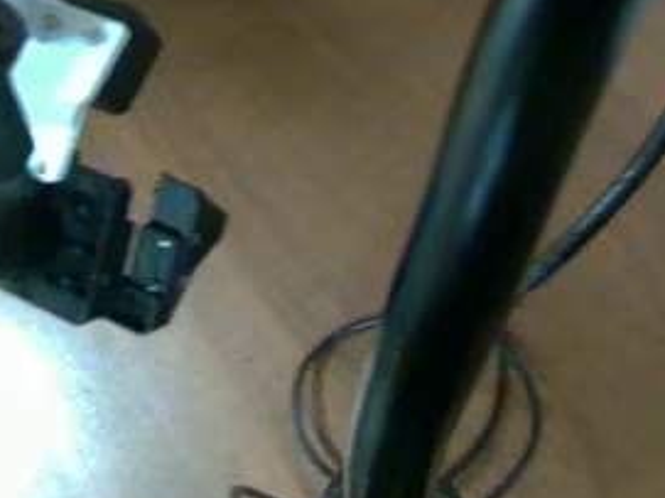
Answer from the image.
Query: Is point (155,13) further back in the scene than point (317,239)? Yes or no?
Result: Yes
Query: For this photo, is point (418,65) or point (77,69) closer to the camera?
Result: Point (77,69)
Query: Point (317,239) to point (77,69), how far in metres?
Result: 0.25m
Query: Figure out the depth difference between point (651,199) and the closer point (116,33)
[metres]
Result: 0.16m
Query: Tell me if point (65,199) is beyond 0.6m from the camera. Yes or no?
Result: No
